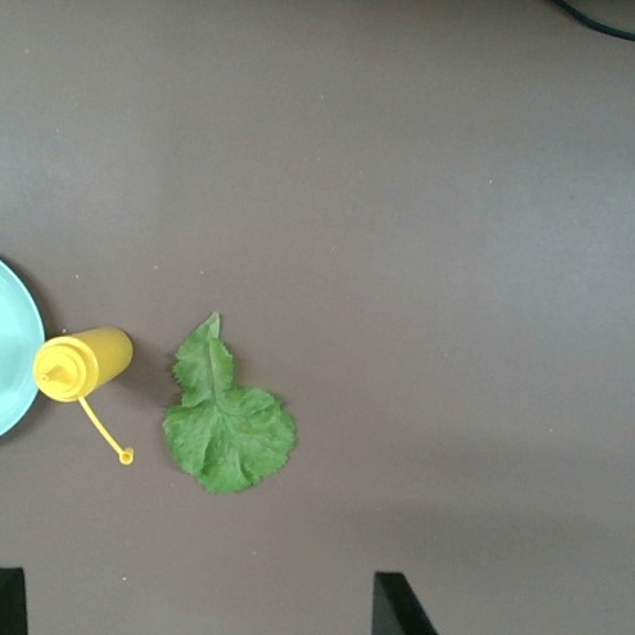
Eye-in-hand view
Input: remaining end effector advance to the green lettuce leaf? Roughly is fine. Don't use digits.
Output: Forty centimetres
